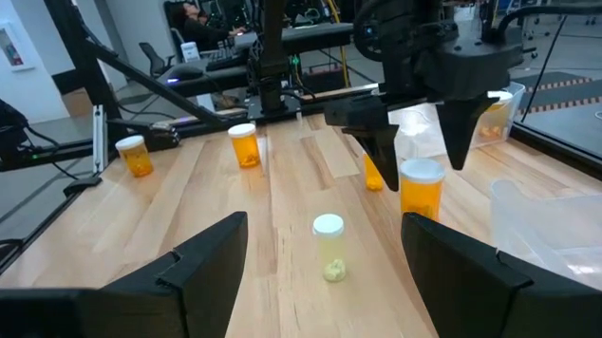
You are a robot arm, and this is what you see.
1. Given point (512, 127) and the pale bottle seen at (329, 246), return the one farther from the camera. Reply in plain English.
Point (512, 127) is the farther one.
2. What's the z-distance of point (581, 68) from the camera in inches? Roughly is fine. Reply in plain English.
It's about 139 inches away.
3. Please determine whether point (53, 154) is closer to the camera than point (433, 65).
no
4. Is point (277, 218) out past 10 inches from the camera?
yes
5. the depth at point (43, 67) in inches? Roughly is fine. Reply in plain English.
Roughly 157 inches from the viewpoint.
6. Compute the depth of point (385, 44) in camera coordinates. Report lengths in inches. Roughly is fine. Reply in plain English.
Approximately 11 inches.
